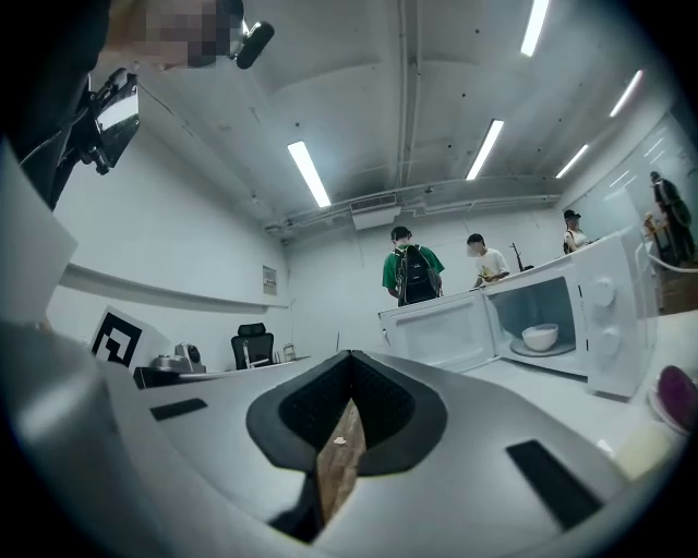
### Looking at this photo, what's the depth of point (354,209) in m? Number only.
3.04

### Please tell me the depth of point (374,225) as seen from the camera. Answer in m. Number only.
3.55

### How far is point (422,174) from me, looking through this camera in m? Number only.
3.09

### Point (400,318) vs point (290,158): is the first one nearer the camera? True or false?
true

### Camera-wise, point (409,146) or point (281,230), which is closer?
point (409,146)

